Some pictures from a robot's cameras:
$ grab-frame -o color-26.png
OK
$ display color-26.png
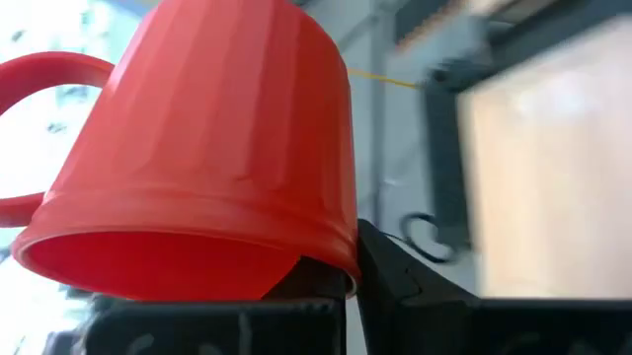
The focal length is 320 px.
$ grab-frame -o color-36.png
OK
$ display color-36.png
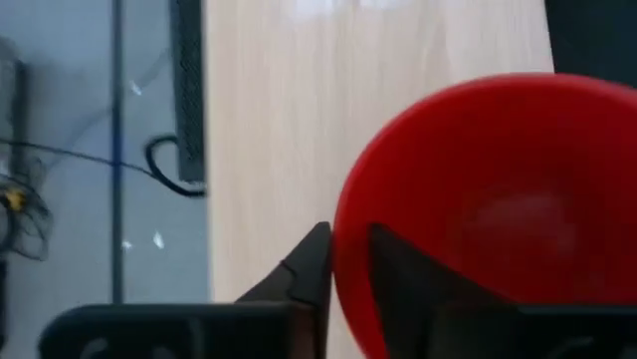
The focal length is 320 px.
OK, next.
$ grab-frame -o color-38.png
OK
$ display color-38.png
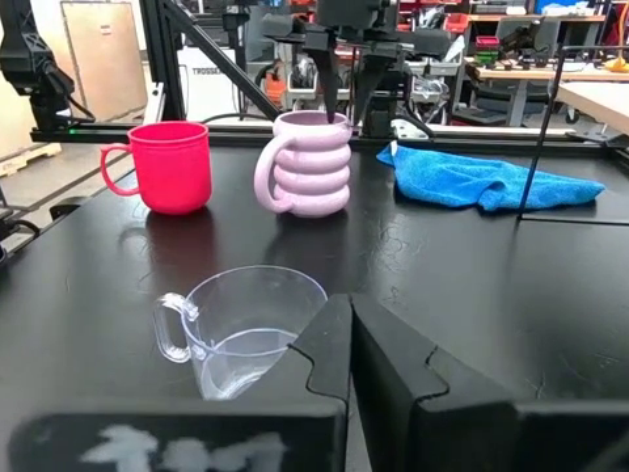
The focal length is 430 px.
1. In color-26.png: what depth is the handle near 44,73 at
11.3 cm
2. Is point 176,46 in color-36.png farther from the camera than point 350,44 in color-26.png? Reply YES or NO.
NO
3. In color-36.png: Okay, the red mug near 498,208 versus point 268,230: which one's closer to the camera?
the red mug near 498,208
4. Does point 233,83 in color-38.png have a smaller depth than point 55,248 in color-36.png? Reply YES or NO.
YES
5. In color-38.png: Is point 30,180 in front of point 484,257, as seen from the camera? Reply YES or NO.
NO
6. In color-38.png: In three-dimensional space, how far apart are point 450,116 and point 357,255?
226.8 cm
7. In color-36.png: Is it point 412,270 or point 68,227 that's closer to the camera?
point 412,270
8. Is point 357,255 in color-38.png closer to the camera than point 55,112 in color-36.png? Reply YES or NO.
YES
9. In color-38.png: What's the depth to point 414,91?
216.0 cm
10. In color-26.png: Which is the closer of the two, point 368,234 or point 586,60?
point 368,234
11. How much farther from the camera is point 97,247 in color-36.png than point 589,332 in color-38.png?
110.1 cm
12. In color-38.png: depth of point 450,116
243.5 cm
